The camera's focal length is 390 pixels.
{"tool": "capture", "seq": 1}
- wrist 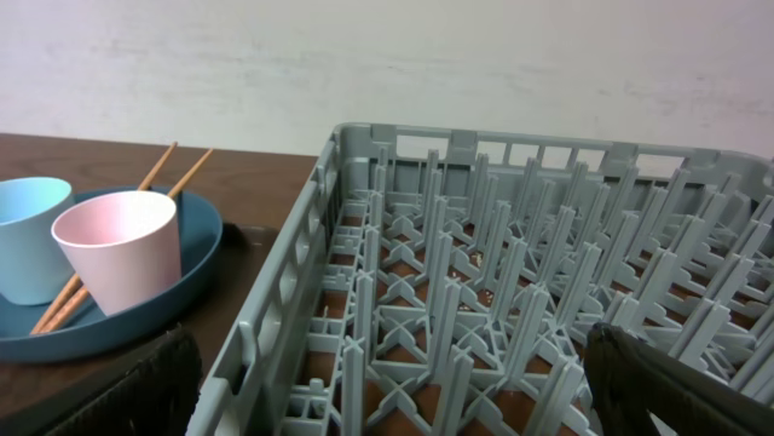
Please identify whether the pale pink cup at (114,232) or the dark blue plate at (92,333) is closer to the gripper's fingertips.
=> dark blue plate
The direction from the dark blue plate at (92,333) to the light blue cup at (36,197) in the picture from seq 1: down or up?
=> up
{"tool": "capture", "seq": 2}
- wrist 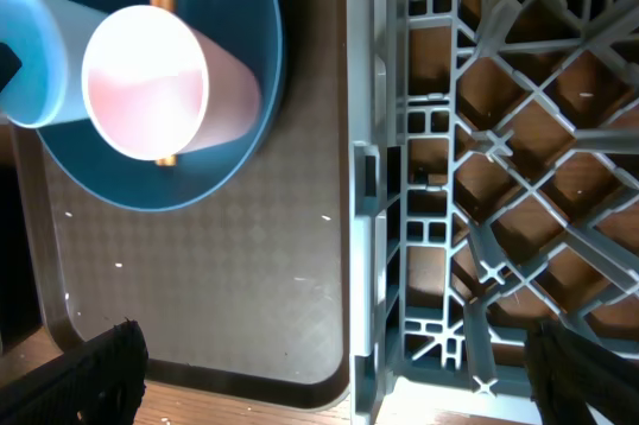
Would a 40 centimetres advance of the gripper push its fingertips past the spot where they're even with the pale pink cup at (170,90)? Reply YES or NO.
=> YES.
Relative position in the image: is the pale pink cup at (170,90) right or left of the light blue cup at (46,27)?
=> right
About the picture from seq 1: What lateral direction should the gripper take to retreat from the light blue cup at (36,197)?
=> right
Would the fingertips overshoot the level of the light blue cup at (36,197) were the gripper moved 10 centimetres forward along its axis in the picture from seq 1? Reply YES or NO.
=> NO.
